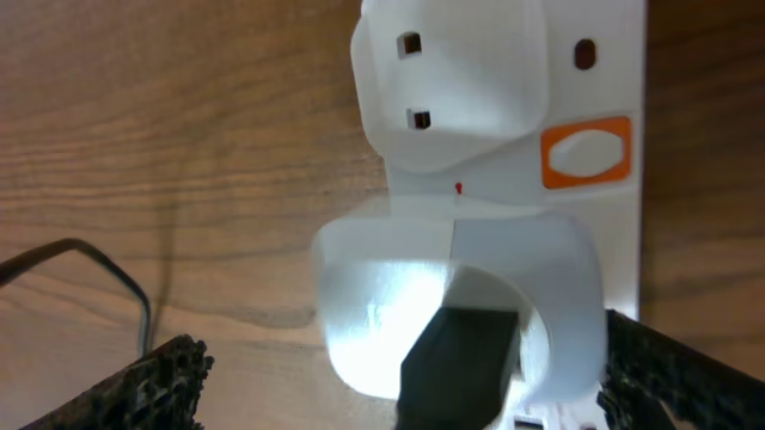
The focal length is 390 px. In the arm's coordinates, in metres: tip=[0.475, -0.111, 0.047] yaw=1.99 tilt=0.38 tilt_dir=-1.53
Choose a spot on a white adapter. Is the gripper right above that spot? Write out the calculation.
White adapter: pixel (500, 79)
Going straight down, the gripper lands at: (378, 355)
Error right in the picture ≈ 0.021 m
Error up in the picture ≈ 0.064 m
Picture right, in the arm's axes = (cos(yaw), sin(yaw)) = (cos(1.99), sin(1.99)) = (-0.407, 0.913)
Picture up, in the arm's axes = (-sin(yaw), cos(yaw)) = (-0.913, -0.407)
Move = error right * picture right + error up * picture up = 0.021 * (-0.407, 0.913) + 0.064 * (-0.913, -0.407) = (-0.067, -0.007) m
Target = tip + move = (0.475, -0.111) + (-0.067, -0.007) = (0.408, -0.118) m
Distance to move = sqrt((-0.067)^2 + (-0.007)^2) = 0.067 m
Lined up (within 0.02 m)? 0.067 >= 0.02, so no
